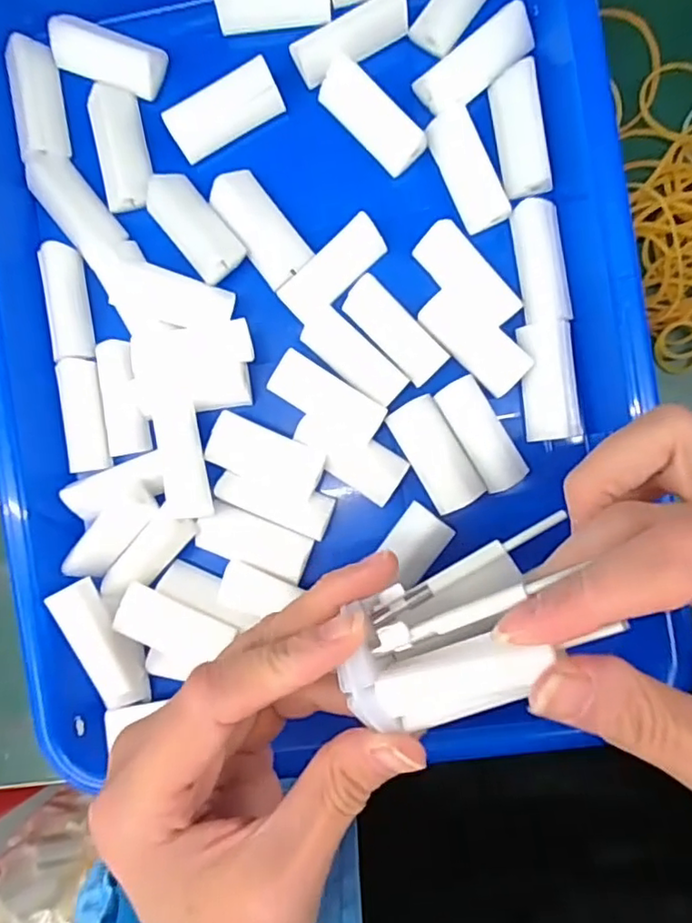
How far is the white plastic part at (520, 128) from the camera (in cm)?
23.2
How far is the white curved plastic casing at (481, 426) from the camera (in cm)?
23.8
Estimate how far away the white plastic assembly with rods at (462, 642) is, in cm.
16.4
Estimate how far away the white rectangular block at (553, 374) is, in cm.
23.3
